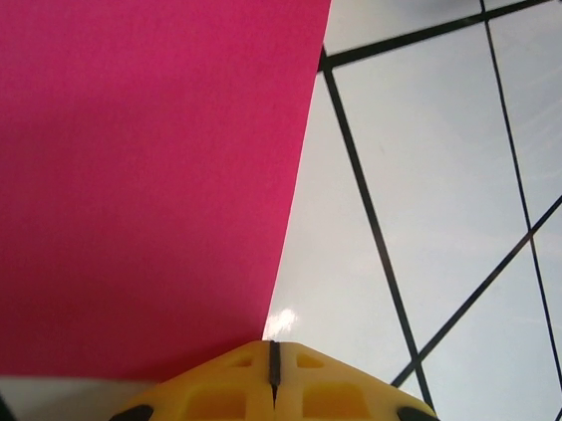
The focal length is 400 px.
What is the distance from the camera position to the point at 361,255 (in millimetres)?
118

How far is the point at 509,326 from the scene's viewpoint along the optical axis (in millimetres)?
174

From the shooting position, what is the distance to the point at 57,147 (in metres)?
0.07

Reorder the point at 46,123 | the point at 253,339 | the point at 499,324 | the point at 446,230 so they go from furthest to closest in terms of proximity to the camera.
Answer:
the point at 499,324 → the point at 446,230 → the point at 253,339 → the point at 46,123

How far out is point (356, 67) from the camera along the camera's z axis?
11.8 centimetres

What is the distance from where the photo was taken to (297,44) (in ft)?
0.33

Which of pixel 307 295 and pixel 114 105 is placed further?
pixel 307 295

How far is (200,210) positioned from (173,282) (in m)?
0.02

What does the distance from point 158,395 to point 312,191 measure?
62 mm

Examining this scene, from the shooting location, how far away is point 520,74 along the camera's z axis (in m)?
0.19

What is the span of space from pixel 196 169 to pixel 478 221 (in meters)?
0.12

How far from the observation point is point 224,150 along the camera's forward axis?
0.09 meters

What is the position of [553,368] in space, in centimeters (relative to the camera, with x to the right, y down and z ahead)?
(13.9, 8.1, 20.2)

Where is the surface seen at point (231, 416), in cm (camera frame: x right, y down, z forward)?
(-0.9, 3.9, 7.3)

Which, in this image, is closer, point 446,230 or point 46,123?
point 46,123

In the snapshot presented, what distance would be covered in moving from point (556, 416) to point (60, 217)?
9.74 inches

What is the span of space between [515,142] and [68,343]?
191 millimetres

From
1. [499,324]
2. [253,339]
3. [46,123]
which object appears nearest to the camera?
[46,123]

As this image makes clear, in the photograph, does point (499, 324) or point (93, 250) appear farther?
point (499, 324)

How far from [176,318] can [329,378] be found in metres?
0.03

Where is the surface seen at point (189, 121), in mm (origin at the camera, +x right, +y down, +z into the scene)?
(-19, -18, 82)

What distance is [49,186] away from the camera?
0.216 feet

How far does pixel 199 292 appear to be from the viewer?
0.08 metres
